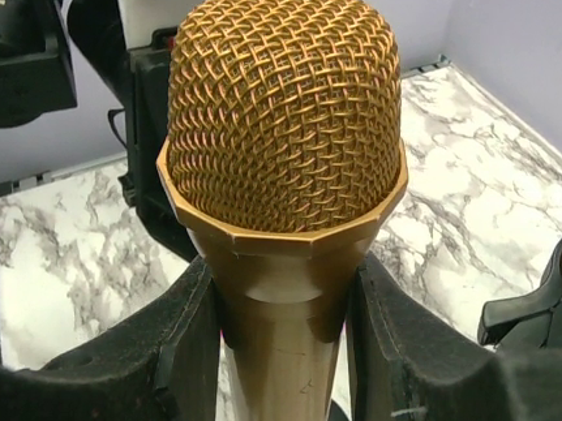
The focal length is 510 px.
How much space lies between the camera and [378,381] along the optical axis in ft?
0.252

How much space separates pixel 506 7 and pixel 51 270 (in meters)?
0.688

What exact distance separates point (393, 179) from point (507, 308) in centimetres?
21.0

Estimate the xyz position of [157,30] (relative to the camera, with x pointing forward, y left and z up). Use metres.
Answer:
(0.225, 0.054, 0.079)

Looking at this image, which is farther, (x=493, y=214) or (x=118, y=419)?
(x=493, y=214)

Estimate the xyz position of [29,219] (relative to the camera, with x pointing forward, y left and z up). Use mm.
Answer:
(638, 304, -11)

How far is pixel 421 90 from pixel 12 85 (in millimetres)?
634

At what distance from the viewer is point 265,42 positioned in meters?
0.077

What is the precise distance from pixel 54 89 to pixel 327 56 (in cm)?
24.4

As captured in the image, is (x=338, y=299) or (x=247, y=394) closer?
(x=338, y=299)

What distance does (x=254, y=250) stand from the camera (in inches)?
3.51

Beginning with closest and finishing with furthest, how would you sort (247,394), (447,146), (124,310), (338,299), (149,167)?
(338,299), (247,394), (149,167), (124,310), (447,146)

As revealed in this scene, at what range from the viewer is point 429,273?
0.567 metres

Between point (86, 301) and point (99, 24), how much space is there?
357 millimetres

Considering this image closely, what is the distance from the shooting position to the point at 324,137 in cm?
8.1

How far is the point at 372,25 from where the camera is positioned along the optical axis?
8.4cm

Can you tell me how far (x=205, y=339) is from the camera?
0.339 ft

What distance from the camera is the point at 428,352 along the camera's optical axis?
7.4cm

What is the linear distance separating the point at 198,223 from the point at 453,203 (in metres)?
0.587

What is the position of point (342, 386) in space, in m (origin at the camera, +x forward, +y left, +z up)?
(0.489, -0.059, -0.168)

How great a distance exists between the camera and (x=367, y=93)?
8.1 centimetres

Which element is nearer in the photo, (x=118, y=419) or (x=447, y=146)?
(x=118, y=419)

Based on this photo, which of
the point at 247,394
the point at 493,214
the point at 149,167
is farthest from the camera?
the point at 493,214
